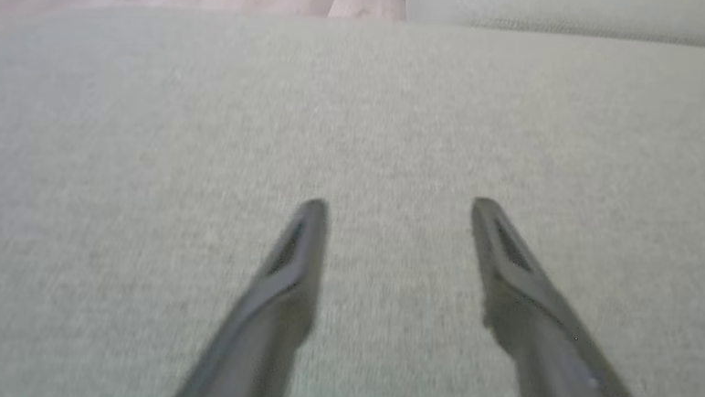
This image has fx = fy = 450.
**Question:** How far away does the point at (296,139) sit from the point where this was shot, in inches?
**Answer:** Estimated at 9.2 inches.

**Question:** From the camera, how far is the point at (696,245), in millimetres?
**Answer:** Maybe 182 millimetres.

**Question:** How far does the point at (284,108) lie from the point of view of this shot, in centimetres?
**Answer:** Maybe 25.6 centimetres.

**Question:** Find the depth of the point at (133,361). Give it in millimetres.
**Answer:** Roughly 150 millimetres from the viewpoint.

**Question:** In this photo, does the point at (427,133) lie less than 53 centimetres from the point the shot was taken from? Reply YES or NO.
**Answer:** YES

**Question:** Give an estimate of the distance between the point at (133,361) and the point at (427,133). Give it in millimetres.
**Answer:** About 166 millimetres.

